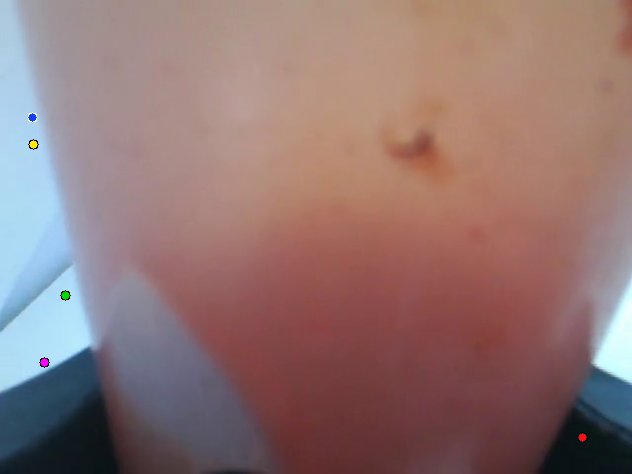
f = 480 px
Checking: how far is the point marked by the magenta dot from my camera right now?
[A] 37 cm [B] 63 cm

[A] 37 cm

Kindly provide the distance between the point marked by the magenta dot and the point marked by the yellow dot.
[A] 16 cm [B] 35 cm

[A] 16 cm

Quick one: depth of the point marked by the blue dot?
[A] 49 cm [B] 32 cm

[B] 32 cm

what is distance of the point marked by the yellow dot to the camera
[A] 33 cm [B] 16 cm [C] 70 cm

[A] 33 cm

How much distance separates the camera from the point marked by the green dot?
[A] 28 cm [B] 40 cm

[B] 40 cm

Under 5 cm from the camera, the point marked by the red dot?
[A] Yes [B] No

[B] No

